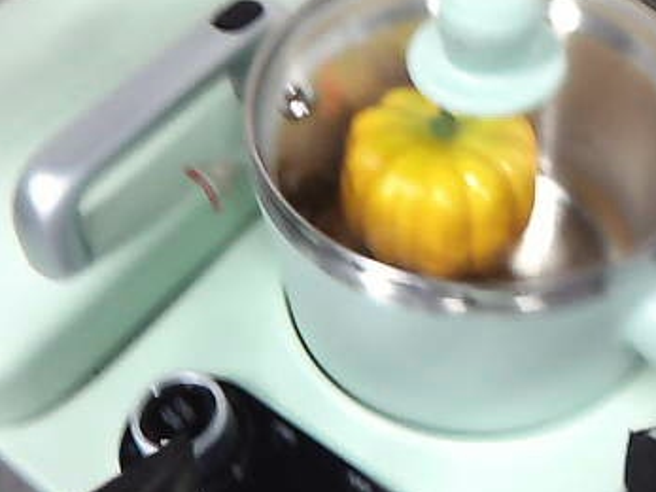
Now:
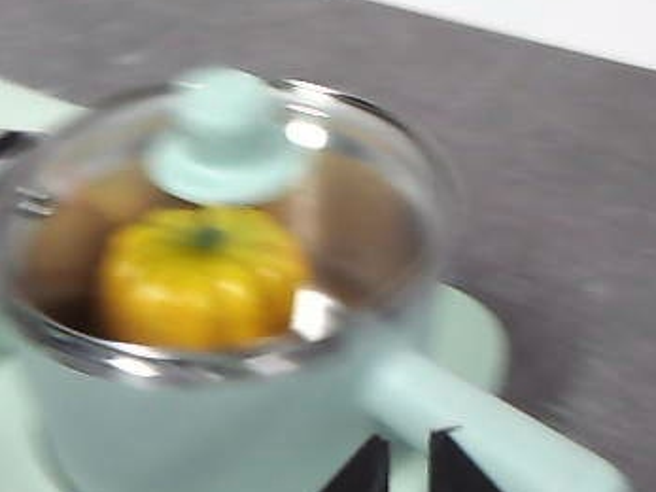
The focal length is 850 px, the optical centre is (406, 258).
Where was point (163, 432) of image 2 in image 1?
[434, 351]
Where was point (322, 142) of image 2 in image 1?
[579, 27]
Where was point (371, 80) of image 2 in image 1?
out of view
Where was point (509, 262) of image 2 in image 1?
out of view
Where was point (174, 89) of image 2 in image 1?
out of view
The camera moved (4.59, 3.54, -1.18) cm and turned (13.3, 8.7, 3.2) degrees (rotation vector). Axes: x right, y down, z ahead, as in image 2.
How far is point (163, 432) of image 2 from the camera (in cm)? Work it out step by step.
Match in image 1: (434, 351)
Lens distortion: small
Corrected for the turn = (434, 351) rotated by (-13.3, -8.7, -3.2) degrees = (313, 563)
Parallax in x = 313 − 163 = 150 px
Pixels from centre = 313 − 406 = -93 px
Depth = (focal length × move right − pixels from centre × move ahead) ÷ parallax = (850 × 4.59 − (-93) × (-1.18)) ÷ 150 = (3901.5 − 109.74) ÷ 150 = 3791.76 ÷ 150 = 25.3 cm
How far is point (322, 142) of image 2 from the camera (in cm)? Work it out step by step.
Match in image 1: (579, 27)
Lens distortion: small
Corrected for the turn = (579, 27) rotated by (-13.3, -8.7, -3.2) degrees = (436, 227)
Parallax in x = 436 − 322 = 114 px
Pixels from centre = 436 − 406 = 30 px
Depth = (focal length × move right − pixels from centre × move ahead) ÷ parallax = (850 × 4.59 − 30 × (-1.18)) ÷ 114 = (3901.5 − (-35.4)) ÷ 114 = 3936.9 ÷ 114 = 34.5 cm
